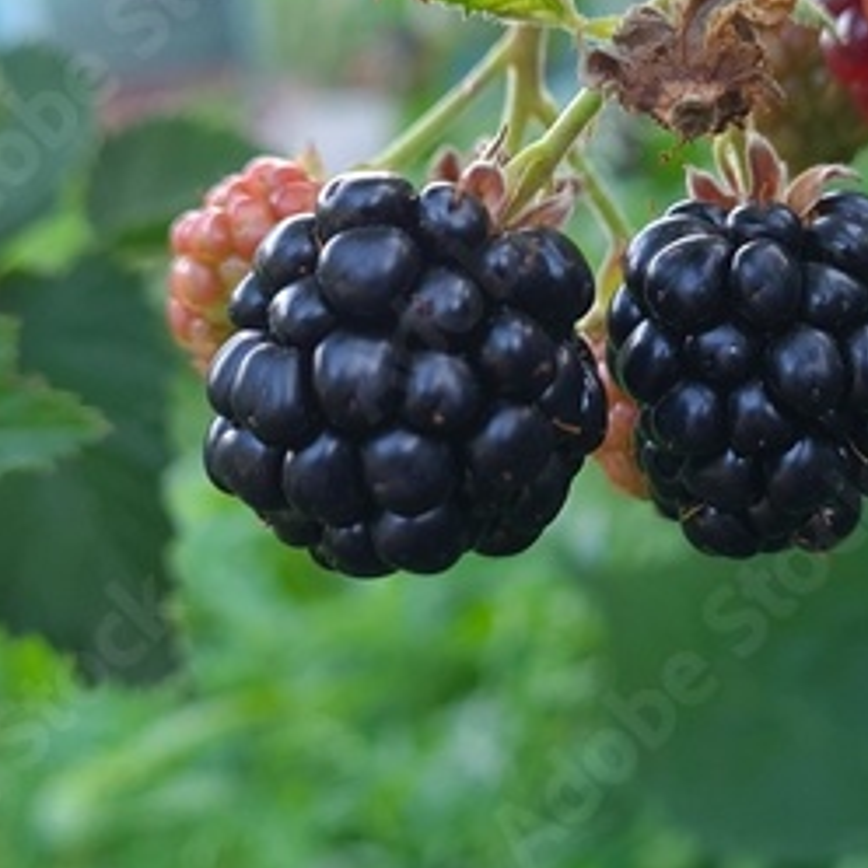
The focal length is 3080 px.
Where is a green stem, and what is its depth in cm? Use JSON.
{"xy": [537, 36], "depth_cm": 19.2}
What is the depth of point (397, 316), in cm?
17.5
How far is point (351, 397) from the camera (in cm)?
17.2
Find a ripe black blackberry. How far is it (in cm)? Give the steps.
Location: (404, 379)
Endpoints: (292, 544), (519, 229)
Span in pixels = sqrt((519 - 292)**2 + (544 - 229)**2) = 388 px
Actual span ~ 2.2 cm
Depth = focal length * actual span / span in pixels = 3080 * 2.2 / 388 = 17.5 cm
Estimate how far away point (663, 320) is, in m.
0.176
